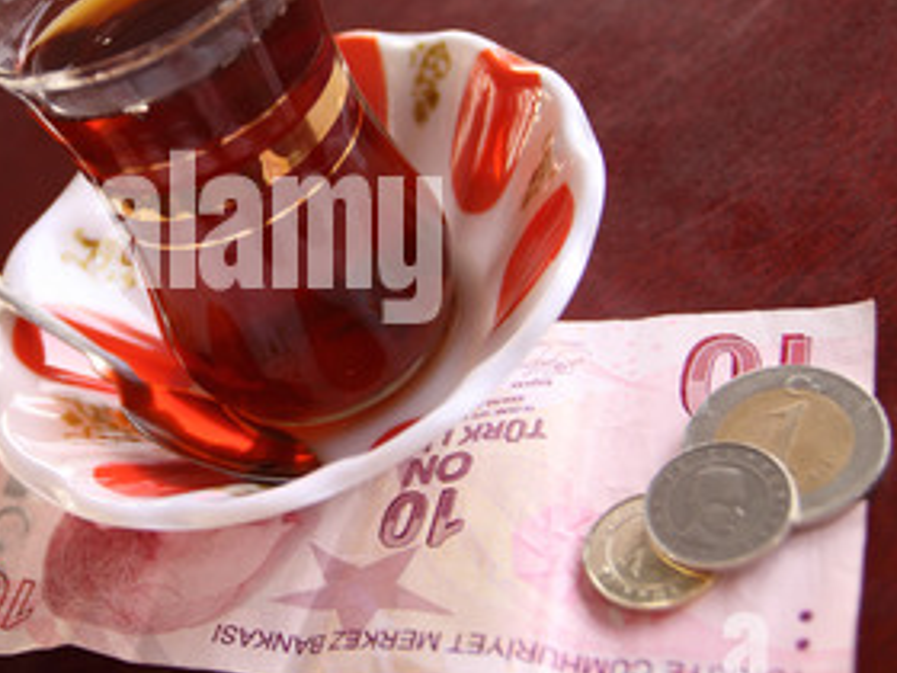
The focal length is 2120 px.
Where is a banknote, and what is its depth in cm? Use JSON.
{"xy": [456, 552], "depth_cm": 30.9}
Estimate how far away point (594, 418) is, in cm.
31.3
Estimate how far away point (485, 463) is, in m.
0.32
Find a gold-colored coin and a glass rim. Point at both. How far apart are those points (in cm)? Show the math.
Gold-colored coin: pixel (802, 431), depth ≈ 29.3 cm
Glass rim: pixel (168, 36), depth ≈ 27.4 cm
Difference across the image ≈ 10.1 cm
Depth difference = 29.3 − 27.4 = 1.9 cm
Straight-line distance = √(difference across the image² + depth difference²) = √(10.1² + 1.9²) = 10.3 cm
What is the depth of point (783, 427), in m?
0.29
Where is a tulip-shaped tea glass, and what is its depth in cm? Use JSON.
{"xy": [222, 132], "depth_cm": 28.9}
